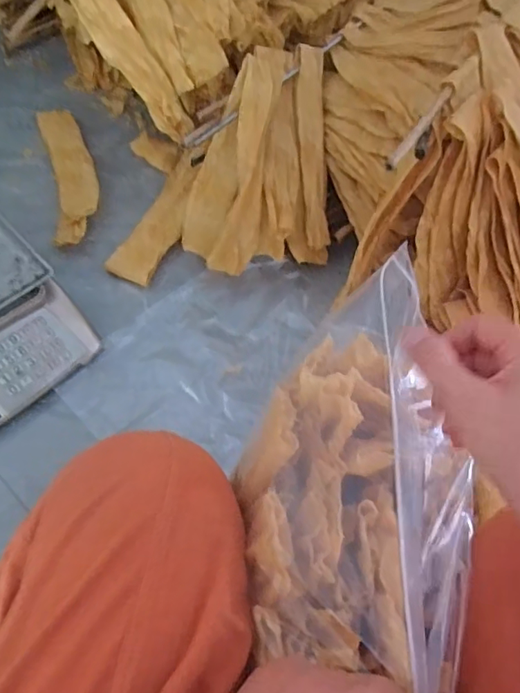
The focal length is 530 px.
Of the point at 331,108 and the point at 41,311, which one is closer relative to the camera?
the point at 41,311

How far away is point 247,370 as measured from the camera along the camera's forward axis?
0.820 meters

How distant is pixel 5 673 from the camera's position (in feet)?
1.017

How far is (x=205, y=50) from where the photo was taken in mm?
903

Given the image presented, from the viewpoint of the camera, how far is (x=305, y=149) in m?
0.878

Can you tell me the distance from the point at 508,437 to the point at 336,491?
14.3 centimetres

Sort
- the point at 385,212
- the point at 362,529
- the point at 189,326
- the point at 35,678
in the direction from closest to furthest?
the point at 35,678 < the point at 362,529 < the point at 385,212 < the point at 189,326

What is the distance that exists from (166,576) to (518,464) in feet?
0.697

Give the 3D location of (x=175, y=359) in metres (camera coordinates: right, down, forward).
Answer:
(-0.134, 0.021, 0.840)

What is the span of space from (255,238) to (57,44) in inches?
31.86

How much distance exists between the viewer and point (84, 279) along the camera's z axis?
88.6cm

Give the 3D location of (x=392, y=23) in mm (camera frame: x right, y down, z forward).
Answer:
(238, -581, 948)

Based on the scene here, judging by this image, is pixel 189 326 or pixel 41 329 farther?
pixel 189 326

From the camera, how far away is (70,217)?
927mm

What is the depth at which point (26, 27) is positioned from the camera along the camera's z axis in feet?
3.945

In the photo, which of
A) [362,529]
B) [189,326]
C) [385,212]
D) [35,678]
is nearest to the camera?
[35,678]

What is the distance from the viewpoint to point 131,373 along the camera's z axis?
0.825 m

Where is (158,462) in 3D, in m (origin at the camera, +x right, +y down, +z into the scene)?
(-0.070, 0.080, 0.364)

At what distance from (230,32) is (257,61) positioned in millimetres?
92

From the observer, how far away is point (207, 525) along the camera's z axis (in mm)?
350

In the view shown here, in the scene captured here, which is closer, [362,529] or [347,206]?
[362,529]

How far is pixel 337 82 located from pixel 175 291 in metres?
0.444

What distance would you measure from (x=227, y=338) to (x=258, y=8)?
56.4cm
